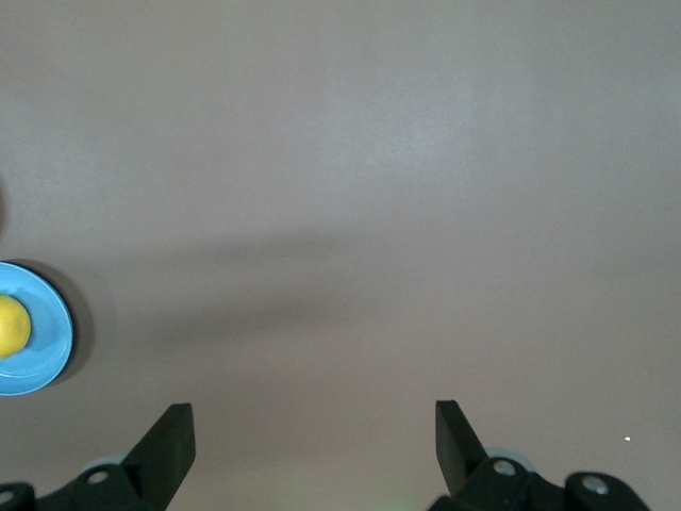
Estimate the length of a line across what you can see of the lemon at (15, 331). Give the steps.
True span ≈ 7.3 cm
Edges: (15, 299), (15, 352)
Span in the image = 352 - 299 = 53 px
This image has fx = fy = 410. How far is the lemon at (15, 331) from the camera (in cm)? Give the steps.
Distance from the camera = focal length × true span / span in the image = 410 × 7.3 / 53 = 56.5 cm
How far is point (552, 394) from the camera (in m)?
0.622
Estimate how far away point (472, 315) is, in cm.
59.9
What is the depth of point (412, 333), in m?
0.604
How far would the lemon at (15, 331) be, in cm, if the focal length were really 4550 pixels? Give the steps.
Distance from the camera = focal length × true span / span in the image = 4550 × 7.3 / 53 = 626.7 cm
